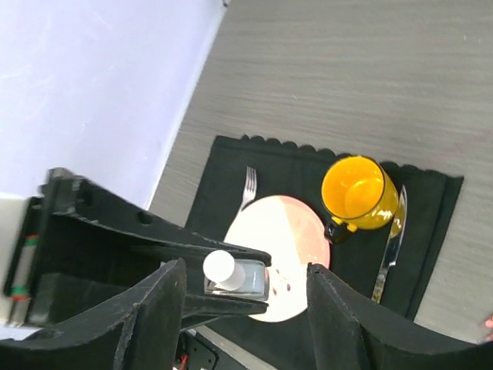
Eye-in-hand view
Reading this photo right to left, which comes first, the yellow cup or the white cap @ (222, 269)? Answer: the yellow cup
Of the yellow cup and the white cap @ (222, 269), is the white cap @ (222, 269) the one that isn't nearer the camera? Answer: no
Which half of a non-mirrored copy of this photo contains the yellow cup, left or right? Answer: right
Using top-left origin pixel coordinates, which of the white cap @ (222, 269) or the yellow cup has the minimum vertical coordinate? Answer: the yellow cup
Advising a photographer using on-camera flash on two matching objects: which risks being overexposed, the yellow cup or the white cap @ (222, 269)? Answer: the white cap
